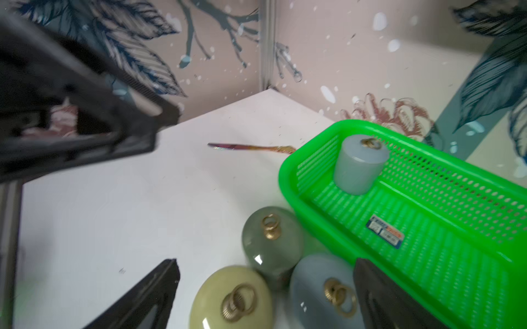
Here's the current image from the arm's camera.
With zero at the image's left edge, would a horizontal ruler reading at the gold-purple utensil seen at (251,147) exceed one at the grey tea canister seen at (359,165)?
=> no
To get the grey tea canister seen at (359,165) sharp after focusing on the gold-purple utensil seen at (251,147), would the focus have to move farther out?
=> no
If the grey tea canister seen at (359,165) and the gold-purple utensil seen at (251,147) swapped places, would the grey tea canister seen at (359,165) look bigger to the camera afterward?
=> no
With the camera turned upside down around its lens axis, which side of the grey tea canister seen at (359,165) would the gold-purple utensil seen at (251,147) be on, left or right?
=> right
